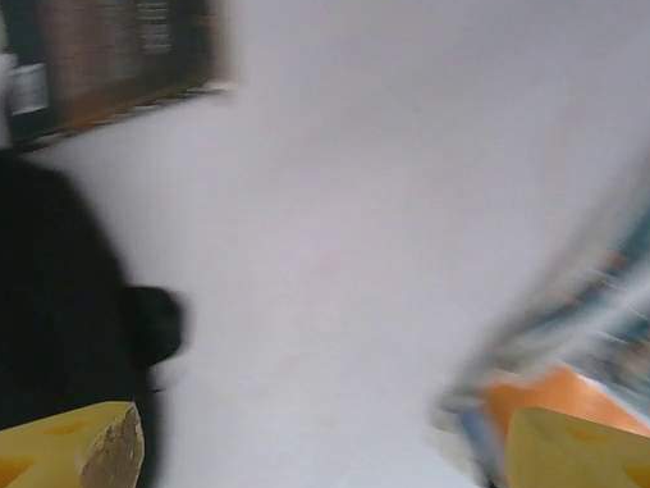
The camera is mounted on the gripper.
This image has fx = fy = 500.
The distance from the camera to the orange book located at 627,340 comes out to 0.177 metres.
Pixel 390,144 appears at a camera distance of 0.231 metres.
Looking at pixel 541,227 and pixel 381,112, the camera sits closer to pixel 541,227.
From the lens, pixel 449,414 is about 0.219 metres away.
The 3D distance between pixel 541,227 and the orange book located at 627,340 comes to 0.051 metres.
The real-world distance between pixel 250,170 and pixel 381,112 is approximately 0.078 metres.
